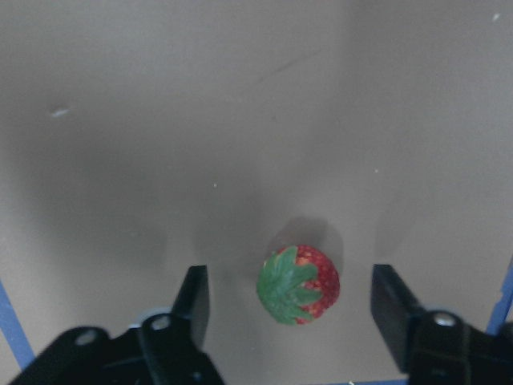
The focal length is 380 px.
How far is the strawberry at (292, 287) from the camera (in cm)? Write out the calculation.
Physical span ≈ 3.1 cm
Endpoints: (268, 310), (326, 257)
Apparent span = sqrt((326 - 268)^2 + (310 - 257)^2) = 79 px
Depth = focal length * physical span / apparent span = 380 * 3.1 / 79 = 14.9 cm
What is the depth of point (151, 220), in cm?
15.1
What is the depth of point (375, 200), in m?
0.15
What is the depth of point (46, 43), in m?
0.12
